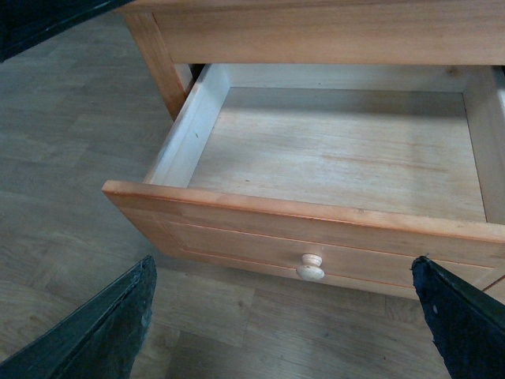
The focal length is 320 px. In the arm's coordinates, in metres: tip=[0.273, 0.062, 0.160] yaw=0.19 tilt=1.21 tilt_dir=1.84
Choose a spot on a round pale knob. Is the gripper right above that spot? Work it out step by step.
Round pale knob: pixel (309, 268)
Where the gripper would land: below the picture
Error right in the picture ≈ 0.013 m
Error up in the picture ≈ 0.074 m
Picture right, in the arm's axes = (cos(yaw), sin(yaw)) = (cos(0.19), sin(0.19)) = (0.982, 0.189)
Picture up, in the arm's axes = (-sin(yaw), cos(yaw)) = (-0.189, 0.982)
Move = error right × picture right + error up × picture up = 0.013 × (0.982, 0.189) + 0.074 × (-0.189, 0.982) = (-0.001, 0.075) m
New position = tip + move = (0.273, 0.062) + (-0.001, 0.075) = (0.272, 0.137) m
Distance to move = √((-0.001)² + 0.075²) = 0.075 m
Lined up (within 0.02 m)? 0.075 ≥ 0.02, so no
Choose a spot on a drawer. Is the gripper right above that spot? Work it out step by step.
Drawer: pixel (331, 151)
Where the gripper would land: below the picture
Error right in the picture ≈ 0.056 m
Error up in the picture ≈ 0.244 m
Picture right, in the arm's axes = (cos(yaw), sin(yaw)) = (cos(0.19), sin(0.19)) = (0.982, 0.189)
Picture up, in the arm's axes = (-sin(yaw), cos(yaw)) = (-0.189, 0.982)
Move = error right × picture right + error up × picture up = 0.056 × (0.982, 0.189) + 0.244 × (-0.189, 0.982) = (0.009, 0.250) m
New position = tip + move = (0.273, 0.062) + (0.009, 0.250) = (0.282, 0.312) m
Distance to move = √(0.009² + 0.250²) = 0.250 m
Lined up (within 0.02 m)? 0.250 ≥ 0.02, so no
